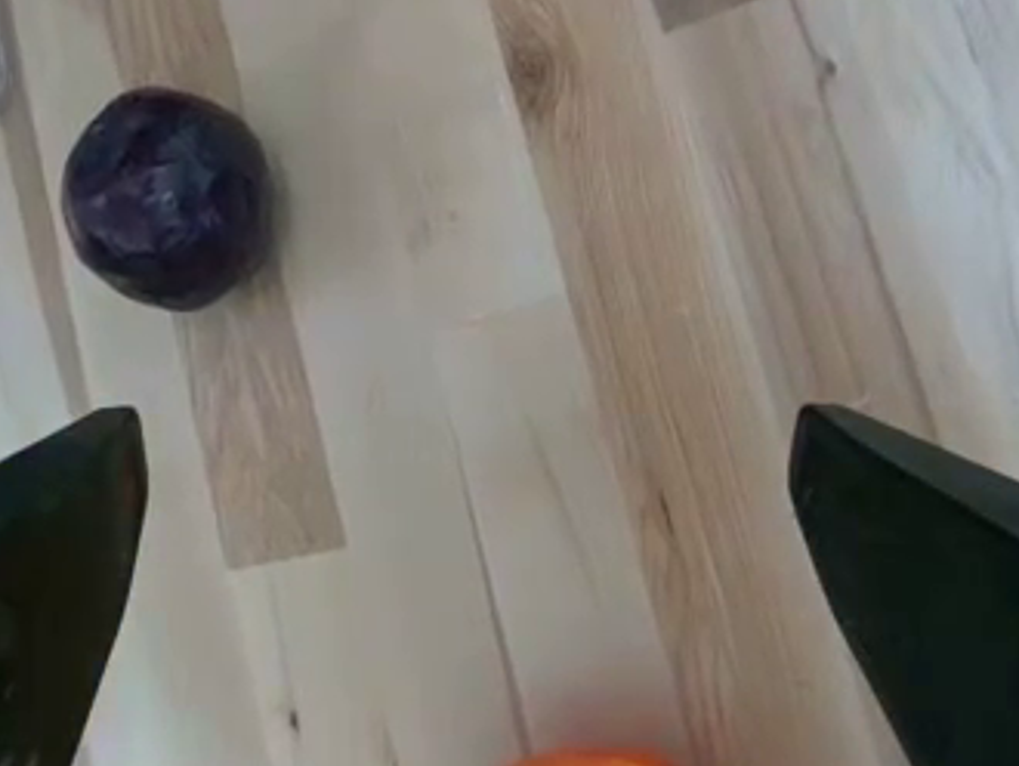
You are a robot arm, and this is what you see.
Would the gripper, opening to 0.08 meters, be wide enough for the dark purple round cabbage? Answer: Yes
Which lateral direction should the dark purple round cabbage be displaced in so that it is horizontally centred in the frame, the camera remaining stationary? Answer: Right
